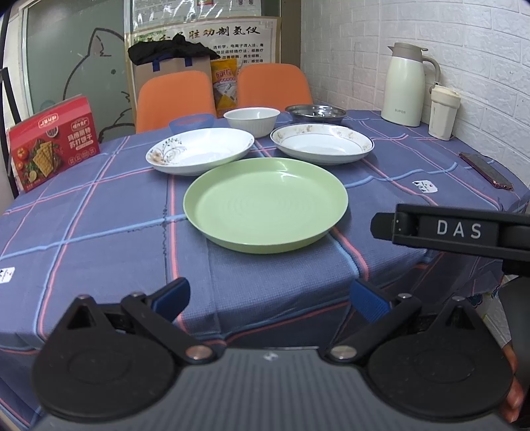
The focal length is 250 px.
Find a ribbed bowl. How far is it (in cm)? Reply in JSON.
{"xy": [251, 121], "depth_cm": 43.1}
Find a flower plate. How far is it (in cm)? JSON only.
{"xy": [200, 151], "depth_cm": 42.2}
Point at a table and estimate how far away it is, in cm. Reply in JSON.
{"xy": [99, 232], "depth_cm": 24.0}
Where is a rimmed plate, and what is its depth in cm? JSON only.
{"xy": [322, 144], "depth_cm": 43.6}
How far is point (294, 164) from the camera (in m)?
0.331
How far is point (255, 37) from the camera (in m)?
1.206
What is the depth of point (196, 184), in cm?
28.9
